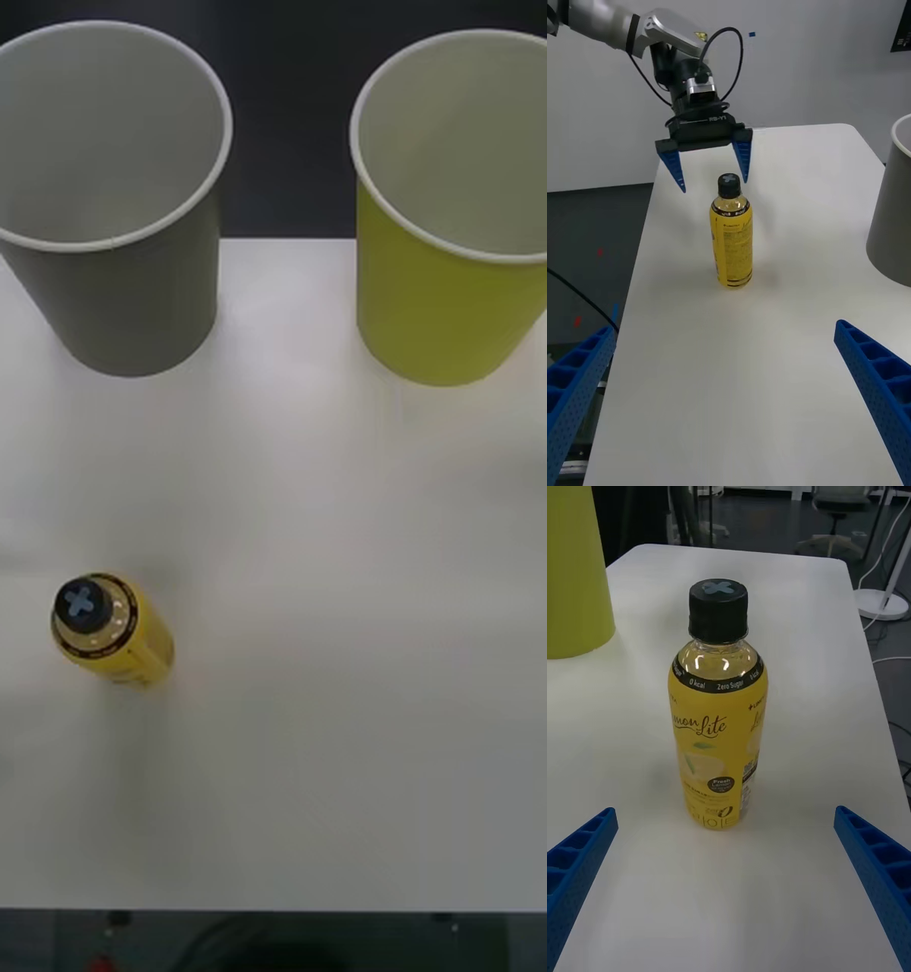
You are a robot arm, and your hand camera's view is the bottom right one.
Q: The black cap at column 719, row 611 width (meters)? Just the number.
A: 0.029
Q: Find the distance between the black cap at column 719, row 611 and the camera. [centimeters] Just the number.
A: 14.1
